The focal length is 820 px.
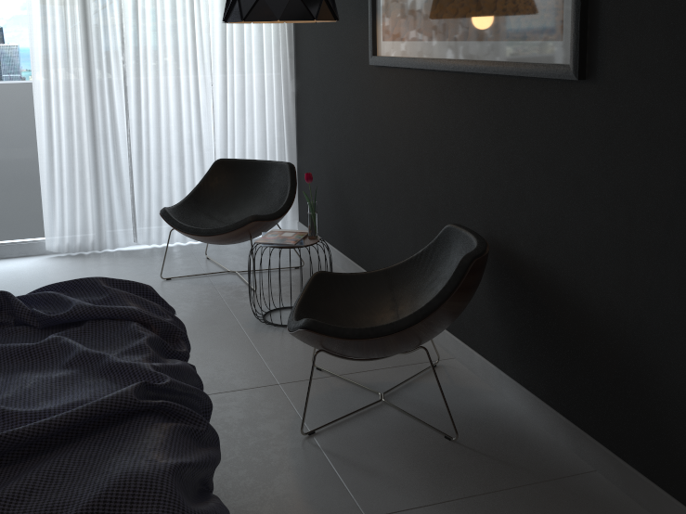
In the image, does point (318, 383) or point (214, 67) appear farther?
point (214, 67)

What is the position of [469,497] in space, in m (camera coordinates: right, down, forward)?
(0.41, 0.78, 2.77)

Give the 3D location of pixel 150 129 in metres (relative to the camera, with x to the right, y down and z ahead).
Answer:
(-1.38, -0.91, 5.80)

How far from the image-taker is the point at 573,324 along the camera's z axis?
9.74ft

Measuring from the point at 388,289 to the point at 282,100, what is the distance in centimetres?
280

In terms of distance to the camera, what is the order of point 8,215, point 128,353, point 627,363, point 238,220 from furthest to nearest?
1. point 8,215
2. point 238,220
3. point 627,363
4. point 128,353

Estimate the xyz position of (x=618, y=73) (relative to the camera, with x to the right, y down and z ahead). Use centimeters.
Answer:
(87, -58, 256)

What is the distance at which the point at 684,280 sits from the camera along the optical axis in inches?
94.7

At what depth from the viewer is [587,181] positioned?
2788mm

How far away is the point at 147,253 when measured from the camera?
581 cm

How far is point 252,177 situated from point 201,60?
0.99 meters

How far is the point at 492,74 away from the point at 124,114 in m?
3.21

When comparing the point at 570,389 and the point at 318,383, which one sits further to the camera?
the point at 318,383

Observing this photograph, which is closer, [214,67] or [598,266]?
[598,266]

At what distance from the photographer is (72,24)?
17.8ft

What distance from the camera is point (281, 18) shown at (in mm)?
3777

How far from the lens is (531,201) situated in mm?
3135

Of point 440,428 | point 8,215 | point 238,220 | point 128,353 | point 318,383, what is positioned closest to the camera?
point 128,353

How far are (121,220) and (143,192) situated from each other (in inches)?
9.9

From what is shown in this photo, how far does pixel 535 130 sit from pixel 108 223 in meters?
3.68

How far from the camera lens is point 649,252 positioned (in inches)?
99.8

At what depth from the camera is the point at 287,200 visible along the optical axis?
16.8 feet

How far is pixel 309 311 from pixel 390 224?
3.88 ft
